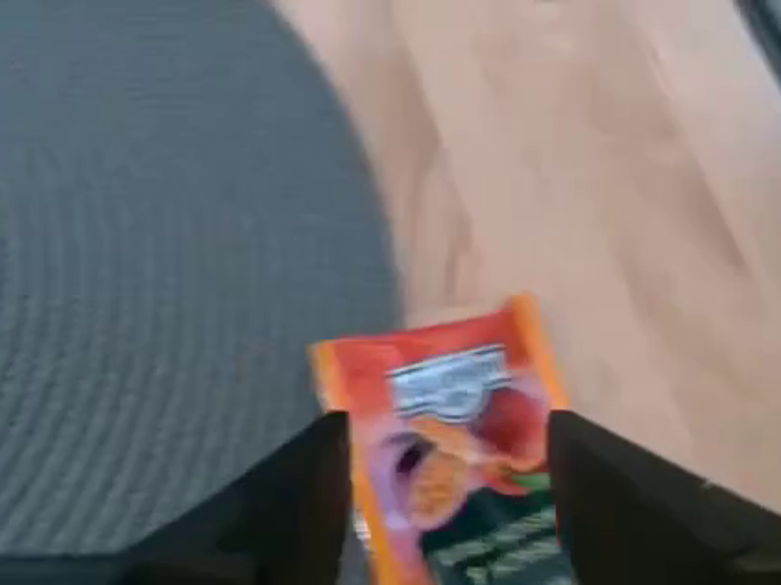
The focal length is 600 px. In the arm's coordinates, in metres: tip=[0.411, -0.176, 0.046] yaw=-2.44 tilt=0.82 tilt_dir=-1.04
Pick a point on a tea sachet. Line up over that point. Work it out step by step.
Tea sachet: at (460, 460)
Spot straight below the gripper: (417, 479)
Offset right in the image ≈ 0.010 m
Offset up in the image ≈ 0.005 m
Image right, in the arm's axes = (cos(yaw), sin(yaw)) = (cos(-2.44), sin(-2.44)) = (-0.764, -0.645)
Image up, in the arm's axes = (-sin(yaw), cos(yaw)) = (0.645, -0.764)
Move = offset right × image right + offset up × image up = 0.010 × (-0.764, -0.645) + 0.005 × (0.645, -0.764) = (-0.004, -0.010) m
Goal = tip + move = (0.411, -0.176) + (-0.004, -0.010) = (0.407, -0.186) m
Distance to move = √((-0.004)² + (-0.010)²) = 0.011 m
Already lined up (within 0.02 m)? 0.011 < 0.02, so yes
